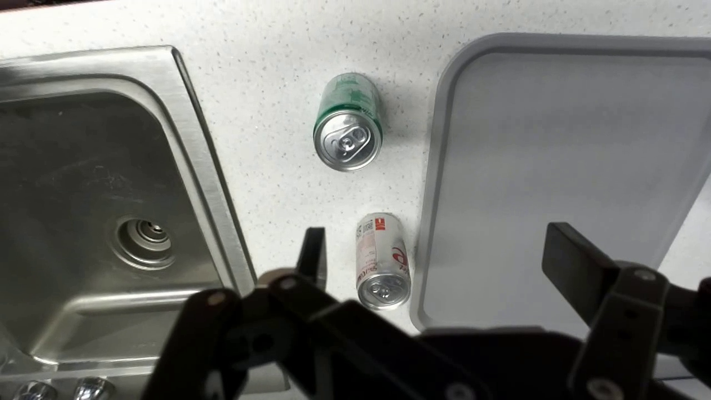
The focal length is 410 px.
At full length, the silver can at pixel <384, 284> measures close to 11 cm.
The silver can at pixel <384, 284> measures 5 cm across.
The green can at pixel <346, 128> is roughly 5 cm across.
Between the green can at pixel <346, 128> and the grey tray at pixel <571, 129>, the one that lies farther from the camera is the grey tray.
